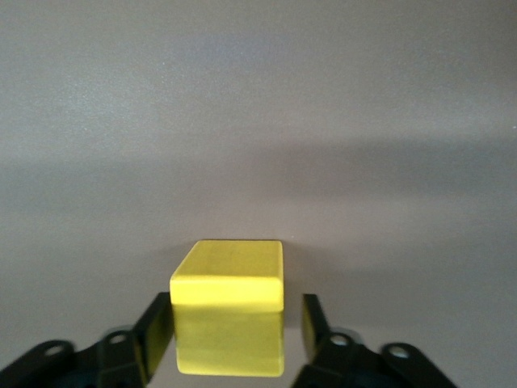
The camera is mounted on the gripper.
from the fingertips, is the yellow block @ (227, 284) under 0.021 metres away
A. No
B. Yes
A
